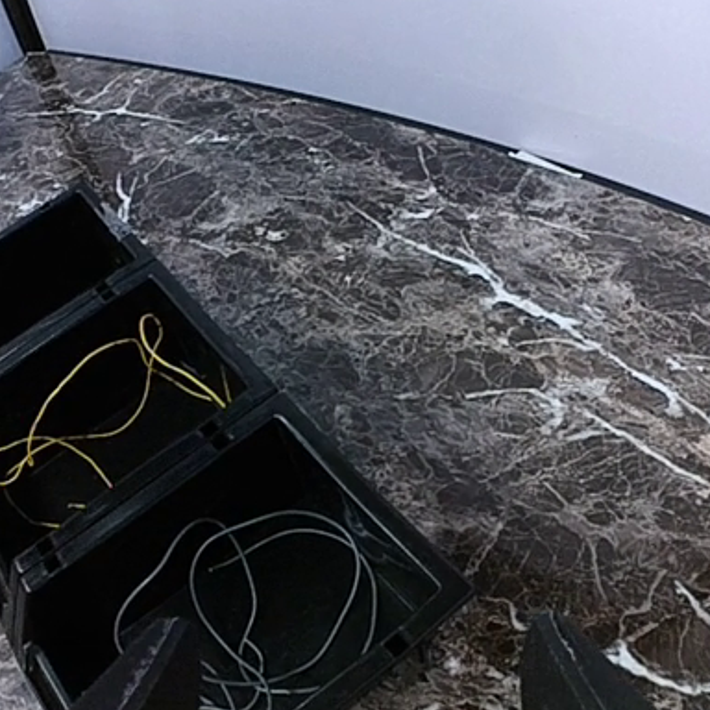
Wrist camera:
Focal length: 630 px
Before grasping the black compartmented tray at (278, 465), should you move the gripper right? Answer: No
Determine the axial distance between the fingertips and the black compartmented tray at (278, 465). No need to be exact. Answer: 0.17 m
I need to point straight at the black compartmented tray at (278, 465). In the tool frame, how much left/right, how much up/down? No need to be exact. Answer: Left: 0.04 m and down: 0.09 m
